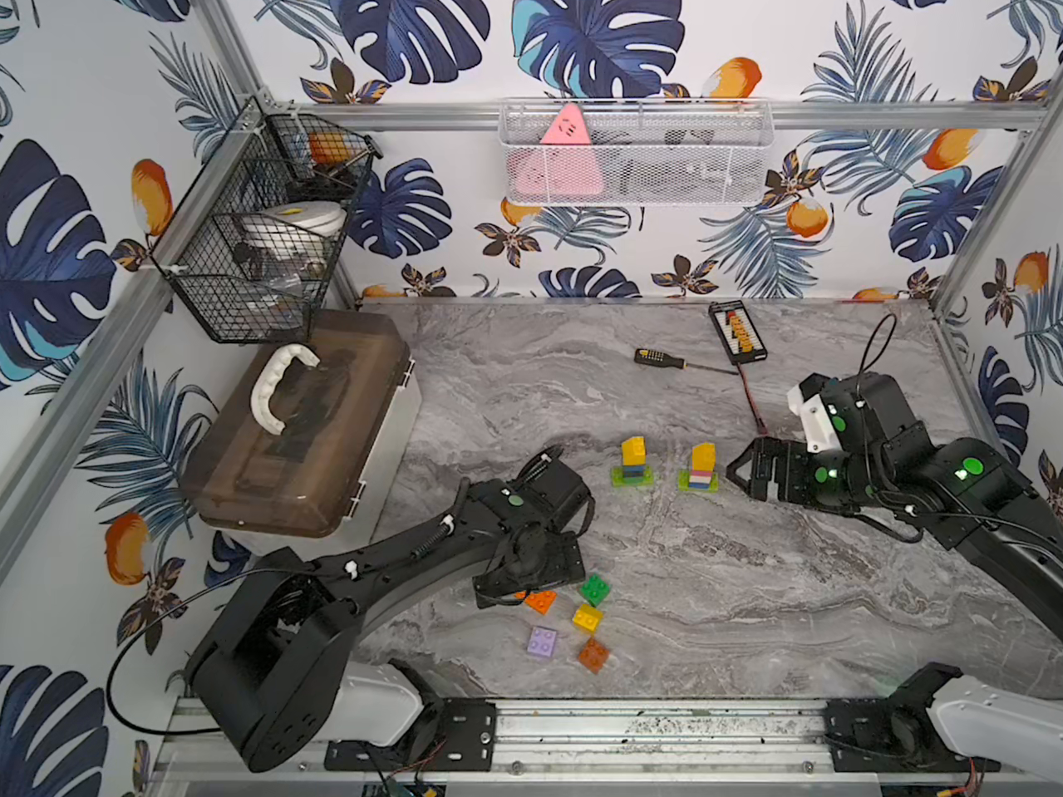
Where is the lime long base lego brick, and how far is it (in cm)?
(619, 475), 96.6 cm
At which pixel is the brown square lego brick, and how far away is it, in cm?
(594, 656), 81.4 cm
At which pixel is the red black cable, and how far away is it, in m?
(745, 378), 1.113 m
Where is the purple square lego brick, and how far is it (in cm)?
(540, 642), 82.2 cm
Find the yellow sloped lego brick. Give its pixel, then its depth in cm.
(588, 617), 82.7 cm
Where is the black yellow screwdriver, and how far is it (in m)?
(642, 355), 1.117 m
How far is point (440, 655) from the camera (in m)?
0.825
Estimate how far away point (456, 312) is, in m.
1.220
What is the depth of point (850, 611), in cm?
86.2
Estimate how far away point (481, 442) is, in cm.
103.1
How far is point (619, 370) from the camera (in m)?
1.131
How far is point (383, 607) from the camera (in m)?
0.483
